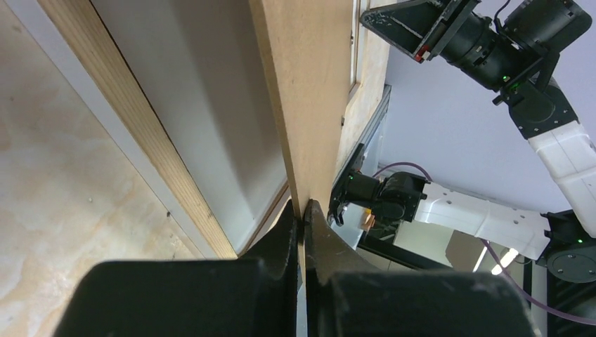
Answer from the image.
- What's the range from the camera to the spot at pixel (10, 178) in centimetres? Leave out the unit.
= 11.5
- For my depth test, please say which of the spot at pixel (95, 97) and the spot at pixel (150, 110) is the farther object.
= spot at pixel (150, 110)
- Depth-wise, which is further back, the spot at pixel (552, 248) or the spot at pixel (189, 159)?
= spot at pixel (552, 248)
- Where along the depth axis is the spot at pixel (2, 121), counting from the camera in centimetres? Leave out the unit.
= 10.8
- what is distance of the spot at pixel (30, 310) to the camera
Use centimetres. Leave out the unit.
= 13.7
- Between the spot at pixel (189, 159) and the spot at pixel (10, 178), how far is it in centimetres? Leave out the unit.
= 9.3
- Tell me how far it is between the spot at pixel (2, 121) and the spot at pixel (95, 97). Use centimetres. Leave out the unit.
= 3.4
